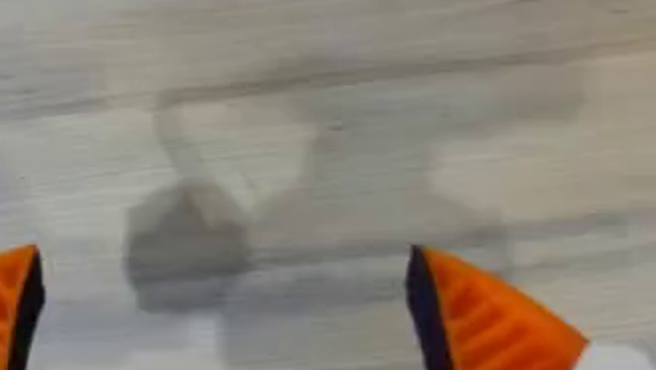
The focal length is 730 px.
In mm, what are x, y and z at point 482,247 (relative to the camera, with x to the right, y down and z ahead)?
(77, 33, 386)

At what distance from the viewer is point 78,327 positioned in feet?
1.18

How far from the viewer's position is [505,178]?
0.39 meters

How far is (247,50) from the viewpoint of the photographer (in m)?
0.36

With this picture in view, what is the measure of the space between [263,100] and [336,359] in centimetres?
13.9

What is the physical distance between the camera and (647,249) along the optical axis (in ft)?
1.30

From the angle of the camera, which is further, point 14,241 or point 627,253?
point 627,253

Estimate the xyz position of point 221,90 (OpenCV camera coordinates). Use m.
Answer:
(-0.054, -0.047, 0.365)

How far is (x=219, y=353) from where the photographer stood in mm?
371

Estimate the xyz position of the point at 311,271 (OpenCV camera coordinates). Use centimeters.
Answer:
(-0.9, 4.5, 37.5)

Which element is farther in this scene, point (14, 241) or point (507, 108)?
point (507, 108)

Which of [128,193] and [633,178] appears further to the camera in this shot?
[633,178]

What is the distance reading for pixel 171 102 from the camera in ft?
1.19

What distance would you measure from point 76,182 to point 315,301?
0.449 ft

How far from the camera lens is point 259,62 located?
0.37 meters

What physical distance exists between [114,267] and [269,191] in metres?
0.09

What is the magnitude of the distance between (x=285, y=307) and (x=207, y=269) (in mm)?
45

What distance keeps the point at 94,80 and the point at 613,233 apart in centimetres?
27.4

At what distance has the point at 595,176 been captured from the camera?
0.39 meters

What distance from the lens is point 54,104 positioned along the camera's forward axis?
354 mm

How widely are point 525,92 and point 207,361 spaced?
0.691 feet
